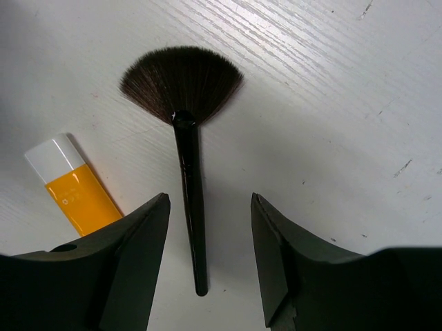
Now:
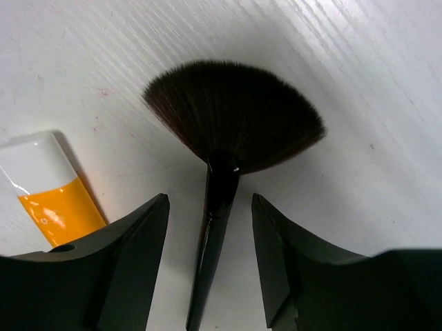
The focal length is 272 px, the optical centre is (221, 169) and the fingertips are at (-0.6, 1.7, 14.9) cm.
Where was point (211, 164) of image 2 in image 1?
[174, 124]
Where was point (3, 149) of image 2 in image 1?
[30, 149]
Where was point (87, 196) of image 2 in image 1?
[95, 179]
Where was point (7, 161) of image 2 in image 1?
[34, 157]
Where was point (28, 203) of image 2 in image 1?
[50, 187]
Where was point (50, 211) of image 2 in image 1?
[68, 192]
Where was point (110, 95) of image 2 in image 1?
[99, 96]
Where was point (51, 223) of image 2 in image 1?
[70, 203]
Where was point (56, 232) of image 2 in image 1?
[75, 211]
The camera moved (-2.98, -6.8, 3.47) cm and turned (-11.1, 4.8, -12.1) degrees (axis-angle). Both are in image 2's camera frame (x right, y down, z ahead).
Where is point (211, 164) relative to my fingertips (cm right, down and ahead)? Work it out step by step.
Match in image 1: (174, 124)
Lens distortion: small
Without the rotation = (174, 124) rotated by (11.1, -4.8, 12.1) degrees = (164, 54)
Parallax in y = 54 - 164 = -110 px
Pixels from centre = 54 - 169 = -115 px
Depth = (focal length · move down - pixels from centre · move ahead) / parallax = (272 · (-6.8) - (-115) · 3.47) / (-110) = (-1849.6 - (-399.05)) / (-110) = -1450.55 / (-110) = 13.2 cm
Right of the camera = (x - centre x) · depth / focal length = (211 - 221) · 13.2 / 272 = -0.5 cm
Down from the camera = (y - centre y) · depth / focal length = (164 - 169) · 13.2 / 272 = -0.2 cm
From the fingertips = (right, down, depth) - fingertips = (-0.5, -0.2, 13.2) - (-0.6, 1.7, 14.9) = (0.1, -1.9, -1.7) cm
Between the fingers? no
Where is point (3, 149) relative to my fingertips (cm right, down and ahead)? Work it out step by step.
Match in image 1: (30, 149)
Lens distortion: small
Without the rotation = (30, 149) rotated by (11.1, -4.8, 12.1) degrees = (-2, 44)
Parallax in y = 44 - 149 = -105 px
Pixels from centre = 44 - 169 = -125 px
Depth = (focal length · move down - pixels from centre · move ahead) / parallax = (272 · (-6.8) - (-125) · 3.47) / (-105) = (-1849.6 - (-433.75)) / (-105) = -1415.85 / (-105) = 13.5 cm
Right of the camera ≈ -11.0 cm
Down from the camera ≈ -1.0 cm
From the fingertips = (right, down, depth) - fingertips = (-11.0, -1.0, 13.5) - (-0.6, 1.7, 14.9) = (-10.4, -2.7, -1.4) cm
Between the fingers? no
